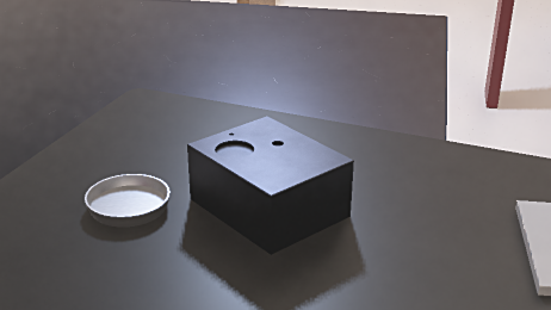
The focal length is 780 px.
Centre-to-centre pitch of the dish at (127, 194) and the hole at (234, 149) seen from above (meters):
0.097
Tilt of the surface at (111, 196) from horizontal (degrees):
1
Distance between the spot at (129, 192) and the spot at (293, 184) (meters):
0.177
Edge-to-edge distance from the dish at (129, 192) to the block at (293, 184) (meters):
0.018
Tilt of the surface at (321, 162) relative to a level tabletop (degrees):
0
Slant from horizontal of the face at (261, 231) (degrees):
90
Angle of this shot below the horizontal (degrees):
28
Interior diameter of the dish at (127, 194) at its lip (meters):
0.072
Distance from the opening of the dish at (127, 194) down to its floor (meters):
0.010
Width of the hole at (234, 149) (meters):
0.035
